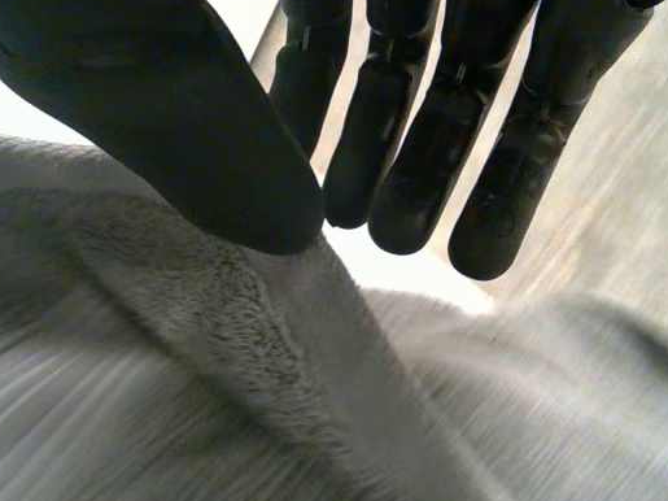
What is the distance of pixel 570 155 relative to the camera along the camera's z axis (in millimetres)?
542

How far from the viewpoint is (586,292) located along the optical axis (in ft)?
1.702

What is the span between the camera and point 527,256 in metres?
0.558

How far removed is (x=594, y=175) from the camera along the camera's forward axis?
526 mm

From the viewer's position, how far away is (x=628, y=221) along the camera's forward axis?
50.4 centimetres

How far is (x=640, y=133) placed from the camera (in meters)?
0.505

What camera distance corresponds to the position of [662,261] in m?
0.483
